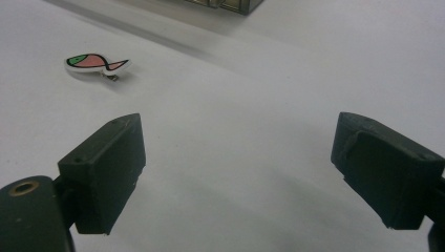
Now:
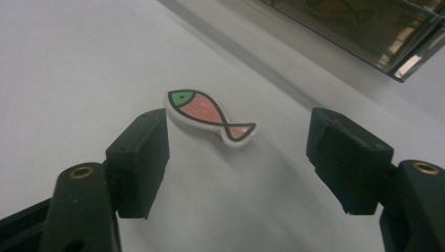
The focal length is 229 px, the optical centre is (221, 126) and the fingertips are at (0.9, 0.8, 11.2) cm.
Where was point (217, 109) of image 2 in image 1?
[103, 59]
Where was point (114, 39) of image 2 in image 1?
[20, 35]
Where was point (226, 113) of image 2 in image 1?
[108, 60]
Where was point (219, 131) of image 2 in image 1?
[102, 70]
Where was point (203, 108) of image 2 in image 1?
[92, 61]
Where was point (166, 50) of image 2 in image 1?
[65, 35]
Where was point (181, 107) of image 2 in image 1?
[75, 64]
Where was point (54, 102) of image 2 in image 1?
out of view
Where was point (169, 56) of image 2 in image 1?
[68, 38]
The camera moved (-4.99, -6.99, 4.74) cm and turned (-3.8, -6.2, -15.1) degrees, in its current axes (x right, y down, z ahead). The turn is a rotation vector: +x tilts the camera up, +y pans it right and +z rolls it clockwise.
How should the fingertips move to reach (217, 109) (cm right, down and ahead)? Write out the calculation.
Same point in image 1: (103, 59)
Lens distortion: small
With the camera's turn undone = (103, 59) rotated by (3.8, 6.2, 15.1) degrees = (153, 21)
Parallax in y = 21 − 109 = -88 px
Pixels from centre = 21 − 126 = -105 px
Depth = (focal length × move down − pixels from centre × move ahead) ÷ parallax = (229 × (-6.99) − (-105) × 4.74) ÷ (-88) = (-1600.71 − (-497.7)) ÷ (-88) = -1103.01 ÷ (-88) = 12.5 cm
Right of the camera = (x − centre x) × depth ÷ focal length = (217 − 221) × 12.5 ÷ 229 = -0.2 cm
Down from the camera = (y − centre y) × depth ÷ focal length = (109 − 126) × 12.5 ÷ 229 = -0.9 cm
From the fingertips = (right, down, depth) − fingertips = (-0.2, -0.9, 12.5) − (0.9, 0.8, 11.2) = (-1.1, -1.7, 1.3) cm
If I closed now, would that point be between the fingertips? no
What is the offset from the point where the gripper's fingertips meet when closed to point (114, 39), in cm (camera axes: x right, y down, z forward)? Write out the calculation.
Same point in image 1: (20, 35)
Lens distortion: small
With the camera's turn undone = (20, 35) rotated by (3.8, 6.2, 15.1) degrees = (84, -20)
Parallax in y = -20 − 39 = -59 px
Pixels from centre = -20 − 126 = -146 px
Depth = (focal length × move down − pixels from centre × move ahead) ÷ parallax = (229 × (-6.99) − (-146) × 4.74) ÷ (-59) = (-1600.71 − (-692.04)) ÷ (-59) = -908.67 ÷ (-59) = 15.4 cm
Right of the camera = (x − centre x) × depth ÷ focal length = (114 − 221) × 15.4 ÷ 229 = -7.2 cm
Down from the camera = (y − centre y) × depth ÷ focal length = (39 − 126) × 15.4 ÷ 229 = -5.9 cm
From the fingertips = (right, down, depth) − fingertips = (-7.2, -5.9, 15.4) − (0.9, 0.8, 11.2) = (-8.1, -6.7, 4.2) cm
If I closed now, would that point be between the fingertips? no
